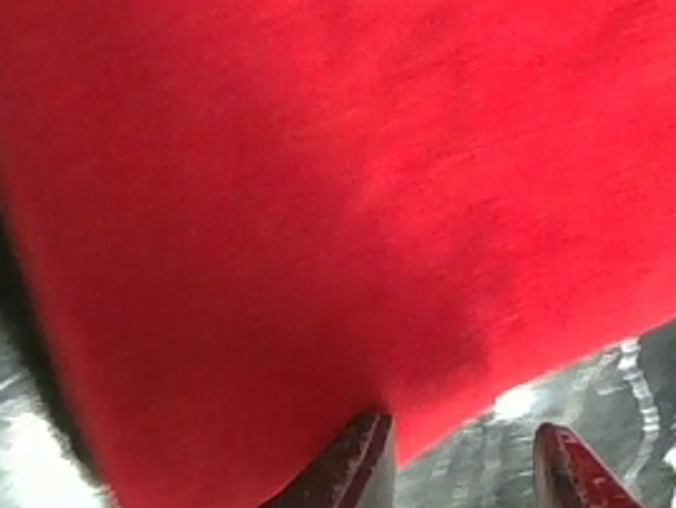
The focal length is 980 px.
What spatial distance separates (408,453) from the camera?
0.170 m

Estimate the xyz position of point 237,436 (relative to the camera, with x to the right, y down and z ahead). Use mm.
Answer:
(-14, 26, 141)

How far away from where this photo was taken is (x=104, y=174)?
110 millimetres

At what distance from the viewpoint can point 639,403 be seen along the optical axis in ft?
0.808

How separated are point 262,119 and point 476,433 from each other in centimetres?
11.1

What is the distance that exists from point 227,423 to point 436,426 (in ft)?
0.146

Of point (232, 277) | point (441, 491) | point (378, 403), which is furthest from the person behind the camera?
point (441, 491)

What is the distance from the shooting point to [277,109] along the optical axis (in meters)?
0.117

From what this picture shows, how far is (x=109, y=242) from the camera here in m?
0.114

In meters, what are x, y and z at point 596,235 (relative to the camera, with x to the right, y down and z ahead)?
(0.044, -0.003, 0.163)

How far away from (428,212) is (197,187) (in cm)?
3.7

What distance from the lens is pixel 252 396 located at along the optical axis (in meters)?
0.139

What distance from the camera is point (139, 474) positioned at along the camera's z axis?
136 millimetres

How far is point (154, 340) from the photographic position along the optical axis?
4.93 inches

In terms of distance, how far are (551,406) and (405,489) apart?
0.137 ft

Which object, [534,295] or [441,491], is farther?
[441,491]

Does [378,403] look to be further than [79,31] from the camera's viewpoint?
Yes

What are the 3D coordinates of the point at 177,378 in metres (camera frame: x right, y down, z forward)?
(-0.020, 0.016, 0.130)

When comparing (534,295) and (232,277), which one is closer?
(232,277)

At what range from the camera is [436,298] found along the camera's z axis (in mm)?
150

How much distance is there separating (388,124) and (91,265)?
4.1cm

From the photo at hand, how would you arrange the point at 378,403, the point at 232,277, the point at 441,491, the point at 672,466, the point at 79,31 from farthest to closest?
1. the point at 672,466
2. the point at 441,491
3. the point at 378,403
4. the point at 232,277
5. the point at 79,31
